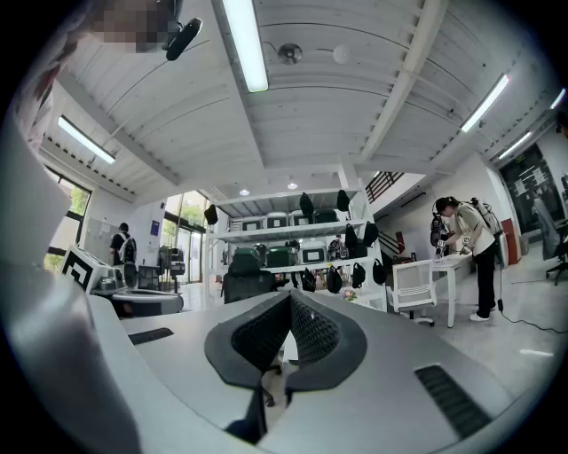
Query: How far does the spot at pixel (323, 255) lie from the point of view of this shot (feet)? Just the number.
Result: 4.6
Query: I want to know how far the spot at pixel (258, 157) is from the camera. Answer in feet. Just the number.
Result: 6.7
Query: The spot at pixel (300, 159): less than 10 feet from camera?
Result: yes
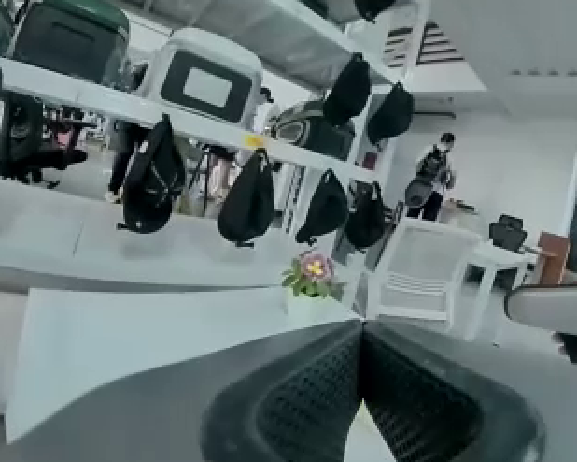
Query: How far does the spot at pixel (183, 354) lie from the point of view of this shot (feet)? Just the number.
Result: 1.4
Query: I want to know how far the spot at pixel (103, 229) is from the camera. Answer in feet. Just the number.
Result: 2.8
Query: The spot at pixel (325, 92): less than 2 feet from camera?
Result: no
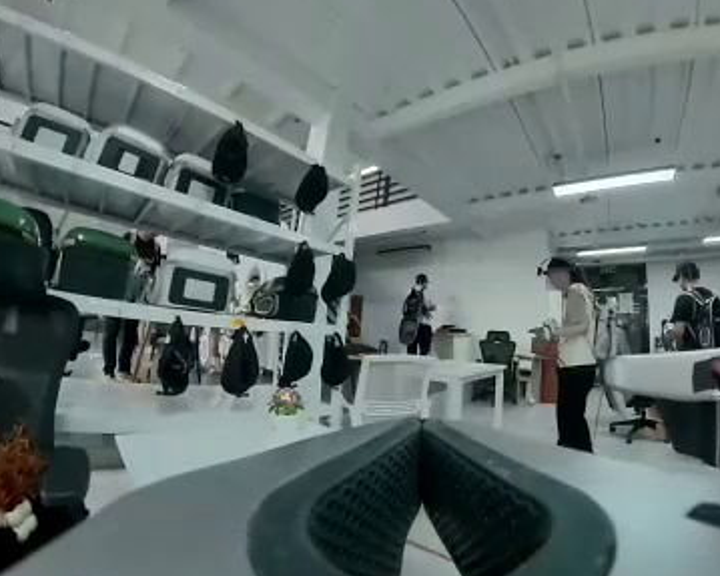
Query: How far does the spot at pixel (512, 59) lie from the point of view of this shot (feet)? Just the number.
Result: 5.4
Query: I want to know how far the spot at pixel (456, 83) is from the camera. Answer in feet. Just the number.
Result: 6.6
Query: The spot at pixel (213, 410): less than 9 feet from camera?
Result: yes
